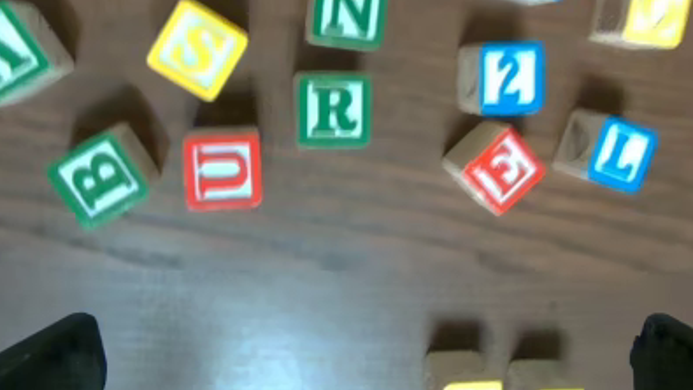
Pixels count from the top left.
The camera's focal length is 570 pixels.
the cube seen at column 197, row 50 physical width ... 3.0 cm.
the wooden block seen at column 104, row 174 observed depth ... 22.4 cm.
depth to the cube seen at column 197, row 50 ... 22.4 cm.
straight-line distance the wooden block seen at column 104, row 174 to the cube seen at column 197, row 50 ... 6.1 cm.
